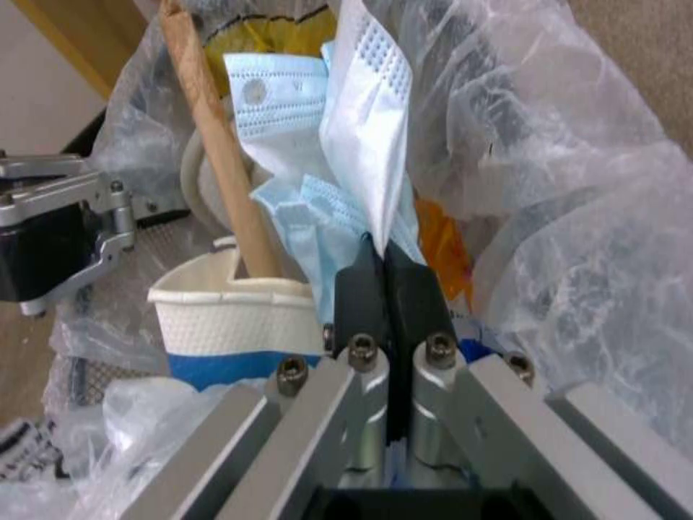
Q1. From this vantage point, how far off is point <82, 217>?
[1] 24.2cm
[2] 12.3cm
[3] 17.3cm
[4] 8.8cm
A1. 3

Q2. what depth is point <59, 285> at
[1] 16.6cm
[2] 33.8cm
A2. 1

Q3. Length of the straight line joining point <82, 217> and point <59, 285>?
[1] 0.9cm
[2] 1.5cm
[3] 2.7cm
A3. 3

